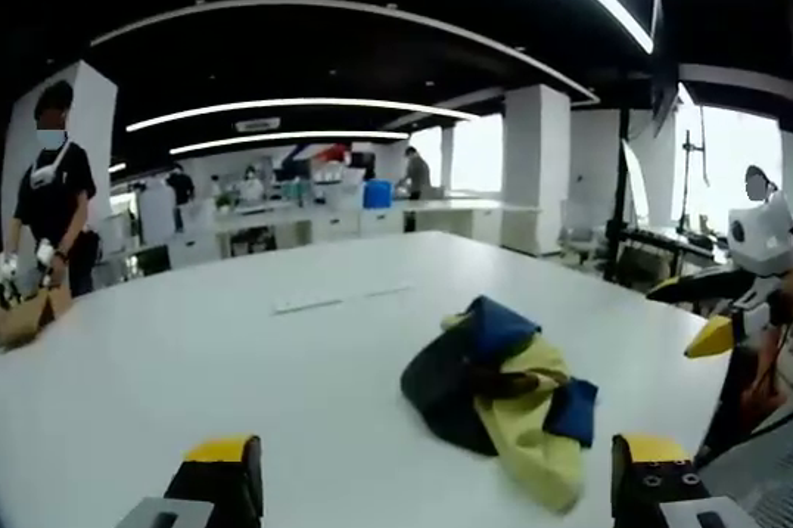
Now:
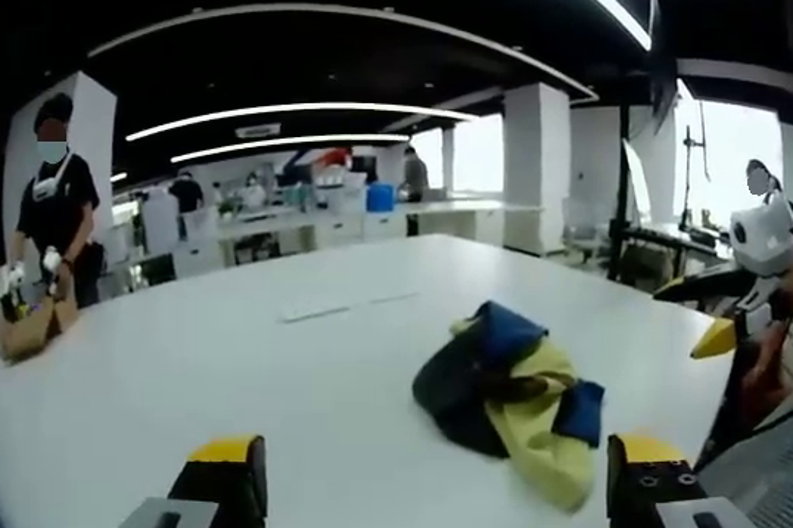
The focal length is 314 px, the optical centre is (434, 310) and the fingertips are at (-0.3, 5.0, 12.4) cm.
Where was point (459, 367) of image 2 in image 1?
[449, 362]
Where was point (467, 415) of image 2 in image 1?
[456, 411]
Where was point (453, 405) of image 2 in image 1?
[441, 400]
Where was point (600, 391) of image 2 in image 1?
[593, 390]
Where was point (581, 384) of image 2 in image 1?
[574, 382]
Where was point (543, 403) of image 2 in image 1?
[533, 400]
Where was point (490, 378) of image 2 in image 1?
[479, 372]
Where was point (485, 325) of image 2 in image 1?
[477, 320]
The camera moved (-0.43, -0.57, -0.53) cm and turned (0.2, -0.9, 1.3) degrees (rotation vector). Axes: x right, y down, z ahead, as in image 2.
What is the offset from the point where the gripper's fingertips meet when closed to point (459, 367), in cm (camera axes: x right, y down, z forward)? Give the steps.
Same point in image 1: (449, 362)
Lens distortion: small
Without the rotation = (449, 362) rotated by (-0.2, 0.9, -1.3) degrees = (455, 363)
Shift in x = 455 − 459 = -4 px, too small to triangulate
Estimated depth ≈ 31.6 cm
Right of the camera ≈ 2.5 cm
Down from the camera ≈ 5.9 cm
From the fingertips = (right, down, depth) − fingertips = (2.5, 5.9, 31.6) − (-0.3, 5.0, 12.4) = (2.8, 0.9, 19.2) cm
Between the fingers? no
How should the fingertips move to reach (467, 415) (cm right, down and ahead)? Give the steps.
Same point in image 1: (456, 411)
Lens distortion: small
Without the rotation = (456, 411) rotated by (-0.2, 0.9, -1.3) degrees = (463, 412)
Shift in x = 463 − 467 = -4 px, too small to triangulate
Estimated depth ≈ 28.4 cm
Right of the camera ≈ 3.2 cm
Down from the camera ≈ 9.9 cm
From the fingertips = (right, down, depth) − fingertips = (3.2, 9.9, 28.4) − (-0.3, 5.0, 12.4) = (3.5, 4.9, 16.0) cm
Between the fingers? no
